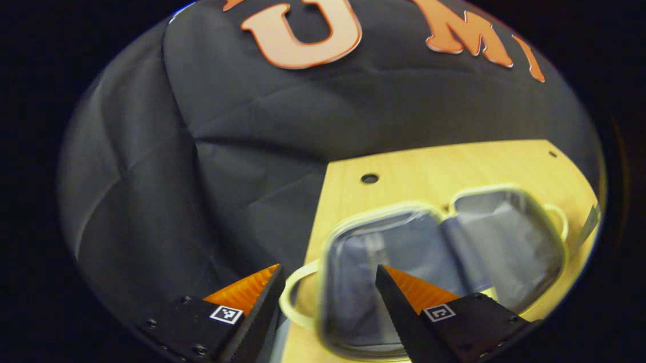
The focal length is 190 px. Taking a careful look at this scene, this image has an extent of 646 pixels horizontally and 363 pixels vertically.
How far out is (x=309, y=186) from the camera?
685 mm

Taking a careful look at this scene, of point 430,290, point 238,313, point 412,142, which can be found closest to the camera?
point 238,313

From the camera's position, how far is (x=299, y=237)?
730 millimetres

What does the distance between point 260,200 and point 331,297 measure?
0.519 meters

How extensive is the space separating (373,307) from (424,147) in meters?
0.603

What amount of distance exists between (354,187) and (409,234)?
237 mm

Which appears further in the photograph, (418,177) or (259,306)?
(418,177)

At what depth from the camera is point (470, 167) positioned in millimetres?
413

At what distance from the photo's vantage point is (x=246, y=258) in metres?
0.613

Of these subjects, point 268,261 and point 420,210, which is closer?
point 420,210

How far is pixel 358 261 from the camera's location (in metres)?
0.259

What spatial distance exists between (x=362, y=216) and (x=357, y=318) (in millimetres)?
193

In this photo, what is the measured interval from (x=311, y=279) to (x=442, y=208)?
0.306 metres

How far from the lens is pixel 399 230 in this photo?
28.3cm

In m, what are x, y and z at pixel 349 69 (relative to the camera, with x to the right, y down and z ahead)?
(0.072, -0.368, 0.430)

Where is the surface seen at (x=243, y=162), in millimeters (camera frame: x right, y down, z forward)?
(-283, -80, 602)

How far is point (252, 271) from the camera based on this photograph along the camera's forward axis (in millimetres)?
613

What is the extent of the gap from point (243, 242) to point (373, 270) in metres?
0.553

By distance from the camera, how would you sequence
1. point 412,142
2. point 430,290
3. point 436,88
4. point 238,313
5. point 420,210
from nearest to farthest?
point 238,313 → point 430,290 → point 420,210 → point 436,88 → point 412,142

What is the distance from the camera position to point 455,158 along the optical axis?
0.473 meters

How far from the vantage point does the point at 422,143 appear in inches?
22.69

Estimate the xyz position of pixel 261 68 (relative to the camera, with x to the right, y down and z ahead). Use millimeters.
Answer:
(-180, -381, 419)

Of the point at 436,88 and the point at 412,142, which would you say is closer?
the point at 436,88
